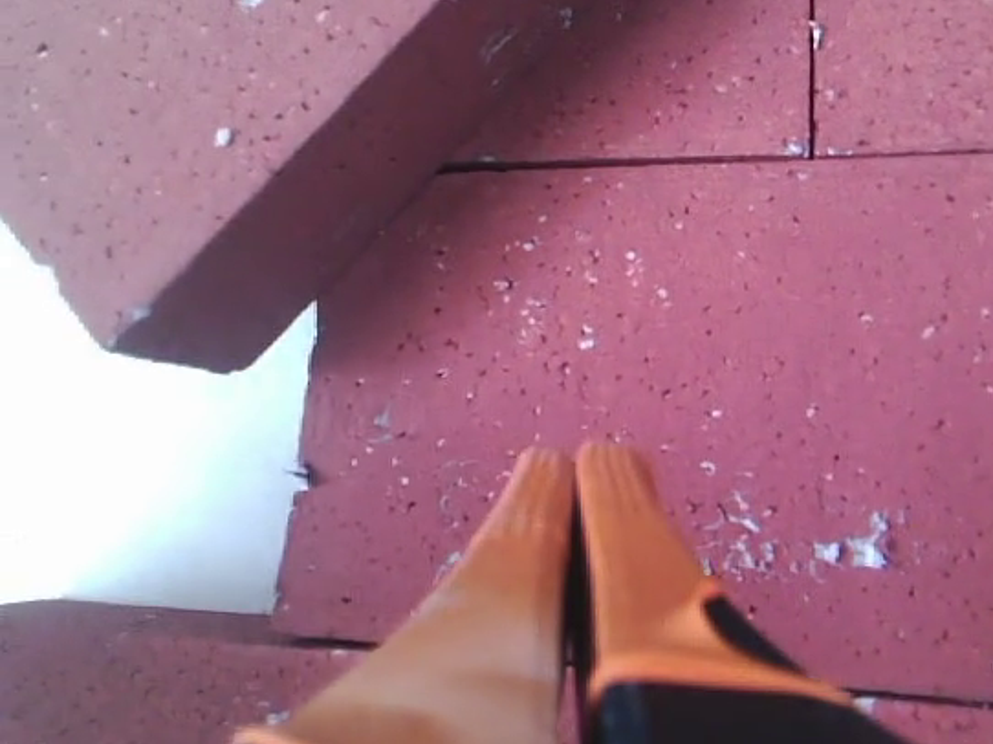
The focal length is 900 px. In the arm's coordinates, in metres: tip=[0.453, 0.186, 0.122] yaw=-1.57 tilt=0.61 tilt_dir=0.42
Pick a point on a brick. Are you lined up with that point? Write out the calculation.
Brick: at (250, 59)
Spot straight below the gripper: (680, 488)
Error right in the image ≈ -0.093 m
Error up in the image ≈ 0.095 m
Image right, in the arm's axes = (cos(yaw), sin(yaw)) = (cos(-1.57), sin(-1.57)) = (0.001, -1.000)
Image up, in the arm's axes = (-sin(yaw), cos(yaw)) = (1.000, 0.001)
Move = error right · image right + error up · image up = -0.093 · (0.001, -1.000) + 0.095 · (1.000, 0.001) = (0.095, 0.093) m
Target = tip + move = (0.453, 0.186) + (0.095, 0.093) = (0.548, 0.279) m
Distance to move = √(0.095² + 0.093²) = 0.133 m
Lined up (within 0.02 m)? 0.133 ≥ 0.02, so no
